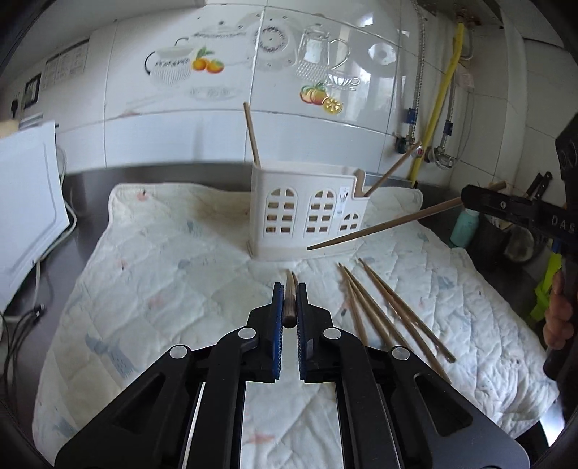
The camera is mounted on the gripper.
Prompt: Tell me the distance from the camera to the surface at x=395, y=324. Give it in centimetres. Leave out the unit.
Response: 25.5

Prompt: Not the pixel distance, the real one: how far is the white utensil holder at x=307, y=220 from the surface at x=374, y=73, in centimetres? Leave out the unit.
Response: 39.7

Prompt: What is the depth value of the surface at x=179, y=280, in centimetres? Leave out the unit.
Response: 27.4

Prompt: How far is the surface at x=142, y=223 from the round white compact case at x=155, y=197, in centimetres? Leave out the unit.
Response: not in frame

